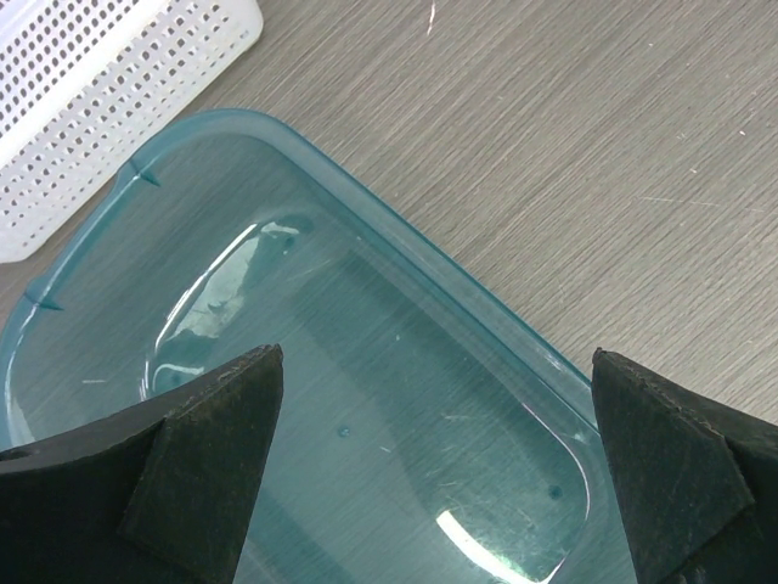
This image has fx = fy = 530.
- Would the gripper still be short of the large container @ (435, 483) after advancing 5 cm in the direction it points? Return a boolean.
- False
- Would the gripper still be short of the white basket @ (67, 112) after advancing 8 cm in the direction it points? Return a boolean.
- True
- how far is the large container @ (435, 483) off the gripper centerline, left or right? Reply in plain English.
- I'd say 0.3 cm to the left.
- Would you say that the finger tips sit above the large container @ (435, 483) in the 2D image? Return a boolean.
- True.
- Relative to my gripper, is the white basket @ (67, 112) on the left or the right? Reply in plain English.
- Left for the white basket @ (67, 112).
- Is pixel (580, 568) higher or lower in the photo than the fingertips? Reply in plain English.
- In the photo, pixel (580, 568) appears lower than the fingertips.
